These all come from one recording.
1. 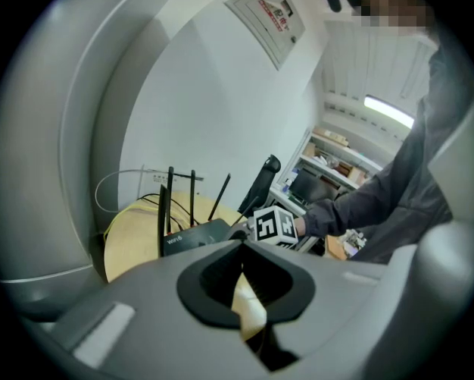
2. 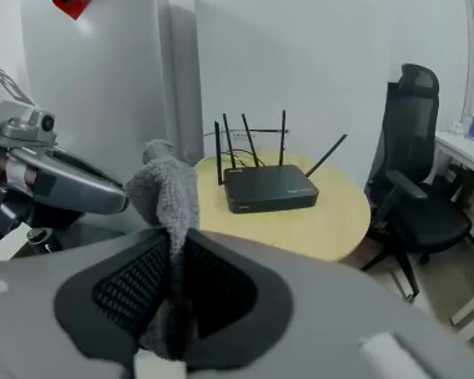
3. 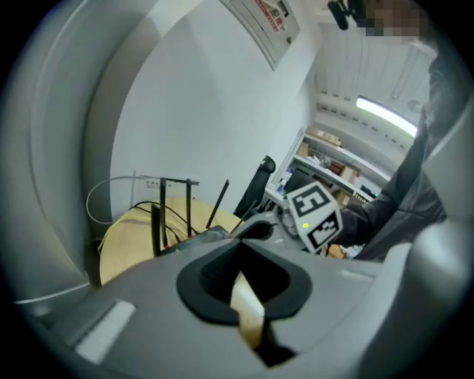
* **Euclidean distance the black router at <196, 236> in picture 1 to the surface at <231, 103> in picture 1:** 583 mm.
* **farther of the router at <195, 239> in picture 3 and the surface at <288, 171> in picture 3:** The surface at <288, 171> in picture 3.
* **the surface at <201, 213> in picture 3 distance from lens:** 495 mm.
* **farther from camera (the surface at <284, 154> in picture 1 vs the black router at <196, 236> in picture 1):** The surface at <284, 154> in picture 1.
